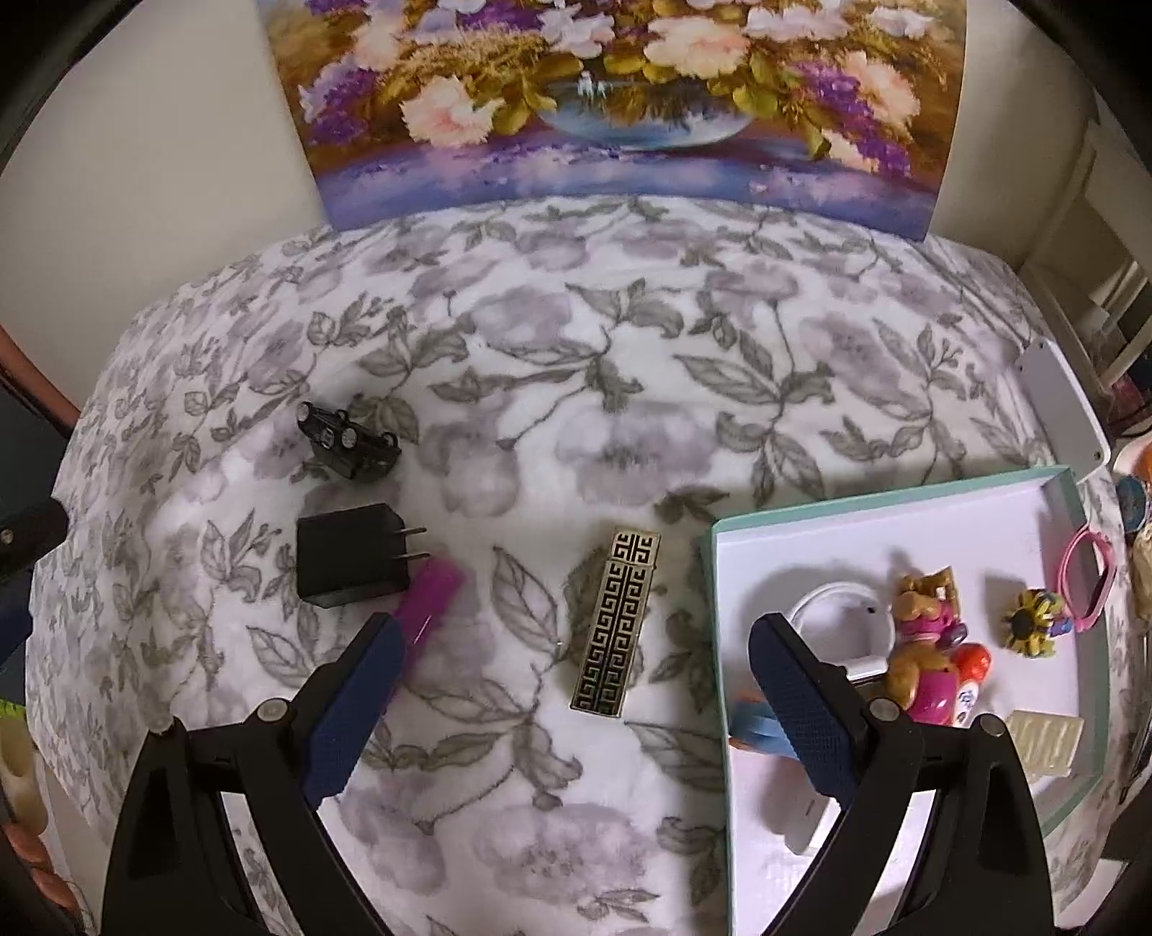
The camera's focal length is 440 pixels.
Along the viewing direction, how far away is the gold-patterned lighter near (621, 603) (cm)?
17.6 cm.

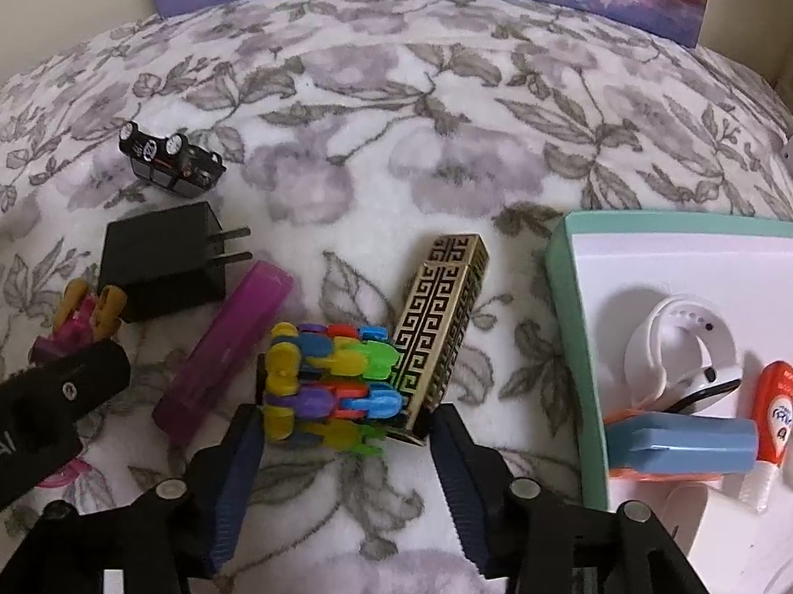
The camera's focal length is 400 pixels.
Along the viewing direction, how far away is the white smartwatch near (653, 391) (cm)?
10.8 cm.

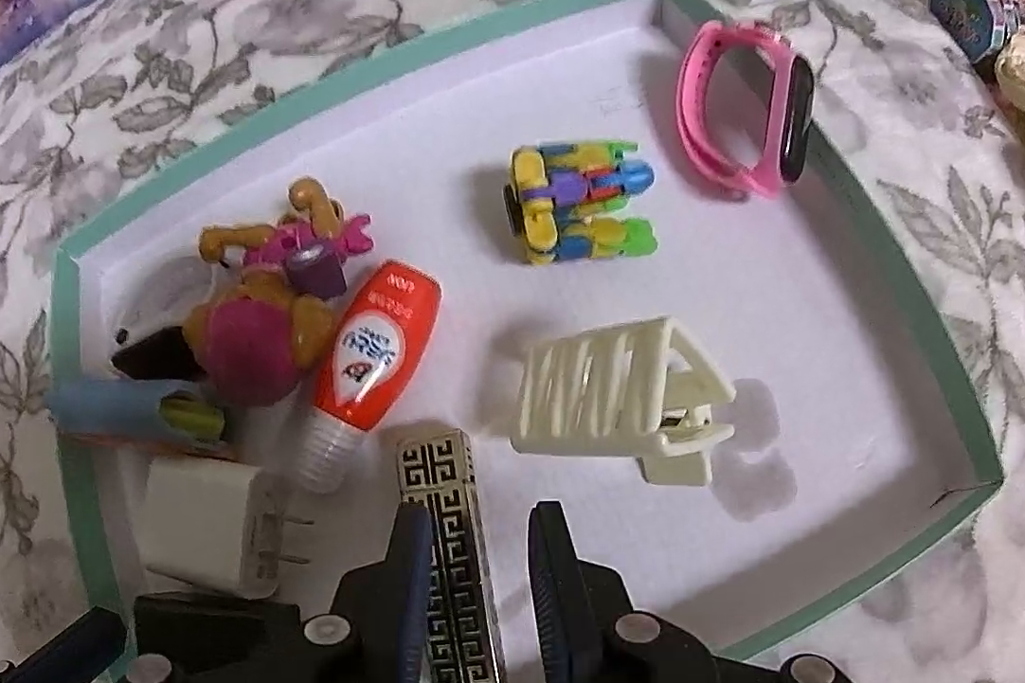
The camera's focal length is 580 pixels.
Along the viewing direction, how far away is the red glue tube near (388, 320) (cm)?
17.4 cm.

